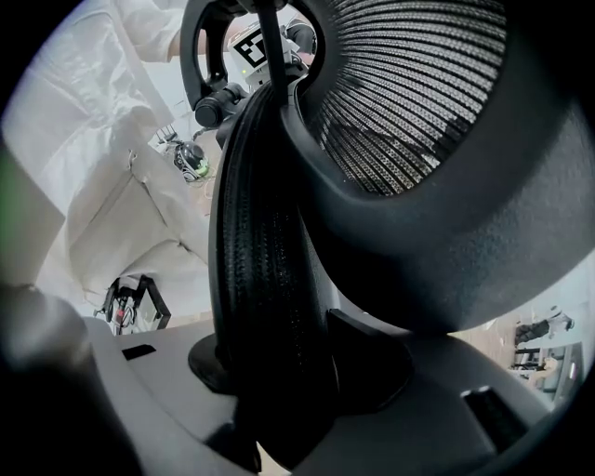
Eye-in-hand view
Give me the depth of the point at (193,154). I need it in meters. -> 1.069 m.
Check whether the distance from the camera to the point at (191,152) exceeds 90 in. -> No.
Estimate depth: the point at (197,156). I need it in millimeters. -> 1109 mm.
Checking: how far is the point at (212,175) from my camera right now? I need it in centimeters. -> 129.3 cm.
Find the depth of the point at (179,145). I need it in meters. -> 0.966 m.
